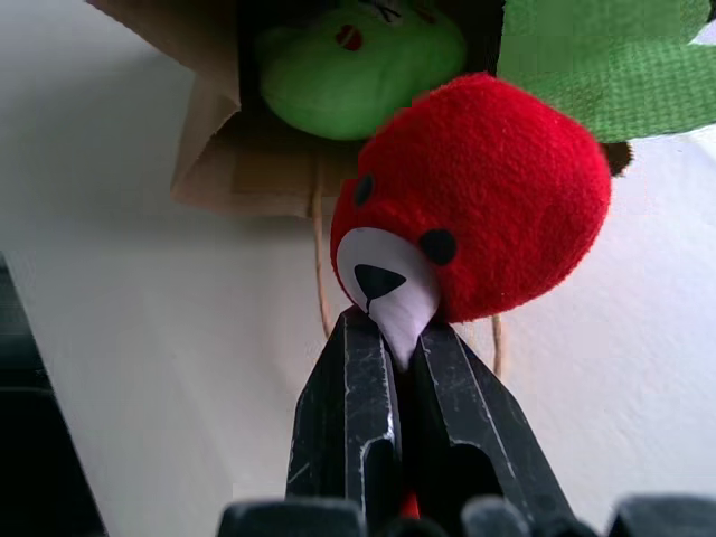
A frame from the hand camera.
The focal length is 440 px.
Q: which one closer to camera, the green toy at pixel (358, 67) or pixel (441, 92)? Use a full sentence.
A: Out of the green toy at pixel (358, 67) and pixel (441, 92), closest to the camera is pixel (441, 92).
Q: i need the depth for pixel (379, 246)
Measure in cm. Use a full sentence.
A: The camera is separated from pixel (379, 246) by 7.4cm.
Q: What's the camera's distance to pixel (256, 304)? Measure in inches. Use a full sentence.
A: From the lens, pixel (256, 304) is about 7.1in away.
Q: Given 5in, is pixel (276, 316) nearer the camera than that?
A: No.
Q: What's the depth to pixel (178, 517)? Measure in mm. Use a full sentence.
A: From the viewpoint of this photo, pixel (178, 517) is 154mm away.
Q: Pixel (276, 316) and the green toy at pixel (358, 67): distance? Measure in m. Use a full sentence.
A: The vector from pixel (276, 316) to the green toy at pixel (358, 67) has a length of 0.103m.
